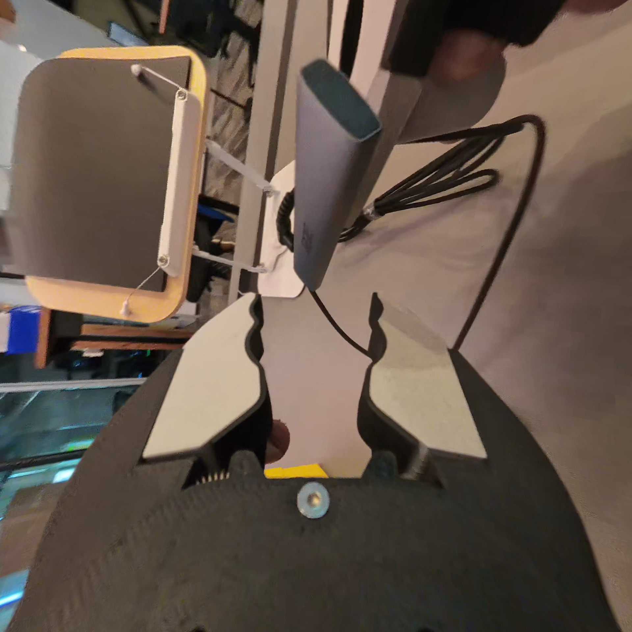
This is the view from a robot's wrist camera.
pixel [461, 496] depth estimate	53 mm
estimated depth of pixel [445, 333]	212 mm
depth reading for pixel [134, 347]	2122 mm
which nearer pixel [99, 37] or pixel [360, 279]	pixel [360, 279]
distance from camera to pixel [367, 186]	110 mm
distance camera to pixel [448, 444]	62 mm
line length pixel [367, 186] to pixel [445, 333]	147 mm
